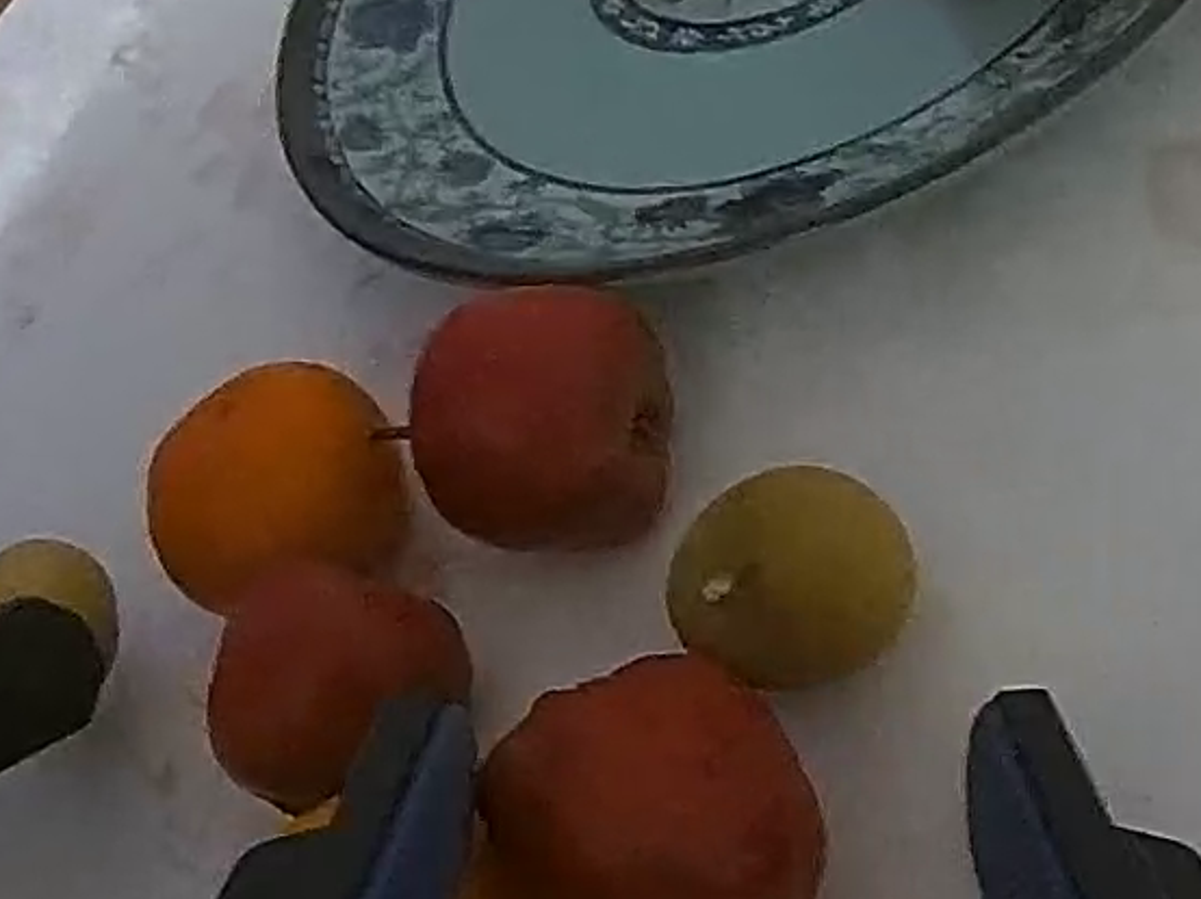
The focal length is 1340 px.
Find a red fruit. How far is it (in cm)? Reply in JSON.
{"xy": [538, 388], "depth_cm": 14.8}
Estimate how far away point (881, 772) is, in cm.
13.7
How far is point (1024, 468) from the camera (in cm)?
14.8
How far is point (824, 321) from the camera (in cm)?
17.0
